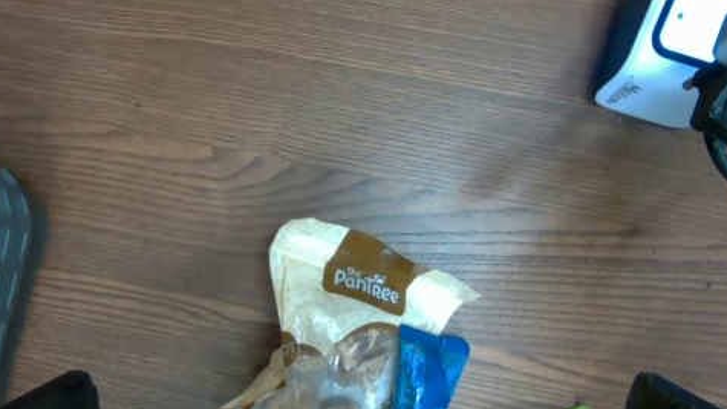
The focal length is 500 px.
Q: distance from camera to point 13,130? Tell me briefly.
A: 40.9 centimetres from the camera.
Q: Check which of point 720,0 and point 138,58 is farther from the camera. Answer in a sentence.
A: Point 138,58 is further.
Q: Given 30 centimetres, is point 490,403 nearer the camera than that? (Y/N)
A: N.
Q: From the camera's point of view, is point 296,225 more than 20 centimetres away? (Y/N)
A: Y.
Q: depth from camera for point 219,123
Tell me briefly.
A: Estimated at 41.7 centimetres.
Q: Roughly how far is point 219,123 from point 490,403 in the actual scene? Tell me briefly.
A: Around 32.3 centimetres.
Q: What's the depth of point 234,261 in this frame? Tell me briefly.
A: Somewhere near 40.5 centimetres.
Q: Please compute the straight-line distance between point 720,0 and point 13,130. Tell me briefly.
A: About 55.7 centimetres, straight-line.
